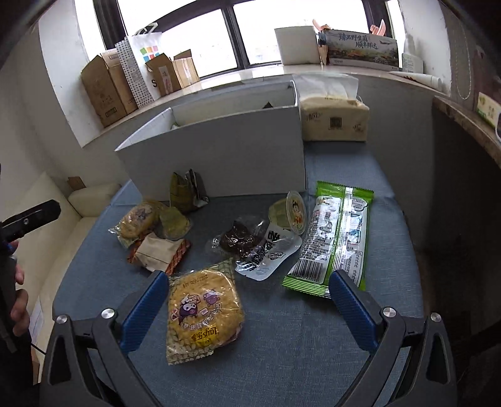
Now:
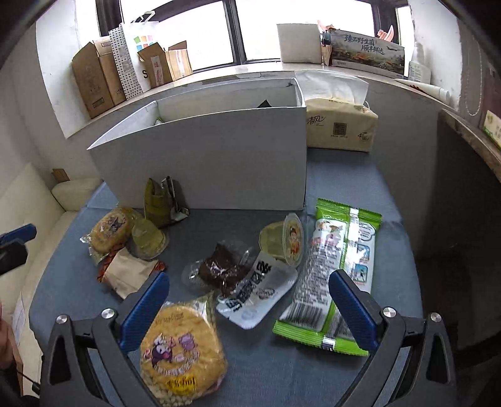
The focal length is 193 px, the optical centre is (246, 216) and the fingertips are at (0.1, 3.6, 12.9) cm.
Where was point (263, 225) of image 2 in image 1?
[272, 203]
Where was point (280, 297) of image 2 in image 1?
[287, 256]
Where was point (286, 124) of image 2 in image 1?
[283, 122]
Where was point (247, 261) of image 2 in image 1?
[260, 232]
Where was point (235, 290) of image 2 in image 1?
[250, 254]
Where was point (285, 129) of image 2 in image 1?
[282, 125]
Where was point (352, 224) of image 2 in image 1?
[346, 199]
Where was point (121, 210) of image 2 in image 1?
[147, 203]
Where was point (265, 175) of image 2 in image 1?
[271, 164]
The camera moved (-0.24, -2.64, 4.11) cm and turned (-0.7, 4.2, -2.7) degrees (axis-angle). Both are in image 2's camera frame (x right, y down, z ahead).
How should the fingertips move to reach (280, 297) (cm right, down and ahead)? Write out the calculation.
Same point in image 1: (287, 256)
Lens distortion: too large to triangulate
Depth ≈ 14.5 cm
Right of the camera ≈ 2.7 cm
Down from the camera ≈ 6.5 cm
Offset = (right, down, depth) - fingertips = (2.7, 6.5, 14.5) - (0.1, 3.6, 12.9) = (2.6, 2.9, 1.6) cm
Between the fingers? no
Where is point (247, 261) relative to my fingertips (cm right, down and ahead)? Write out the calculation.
Same point in image 1: (260, 232)
Lens distortion: small
Without the rotation = (260, 232) rotated by (0.7, -4.2, 2.7) degrees = (245, 230)
Shift in y = 230 - 261 = -31 px
Pixels from centre = 230 - 216 = 14 px
Depth = (focal length × move down - pixels from centre × move ahead) / shift = (193 × (-2.64) - 14 × 4.11) / (-31) = (-509.52 - 57.54) / (-31) = -567.06 / (-31) = 18.3 cm
Right of the camera = (x - centre x) × depth / focal length = (247 - 246) × 18.3 / 193 = 0.1 cm
Down from the camera = (y - centre y) × depth / focal length = (261 - 216) × 18.3 / 193 = 4.3 cm
Offset = (right, down, depth) - fingertips = (0.1, 4.3, 18.3) - (0.1, 3.6, 12.9) = (0.0, 0.7, 5.4) cm
Between the fingers? no
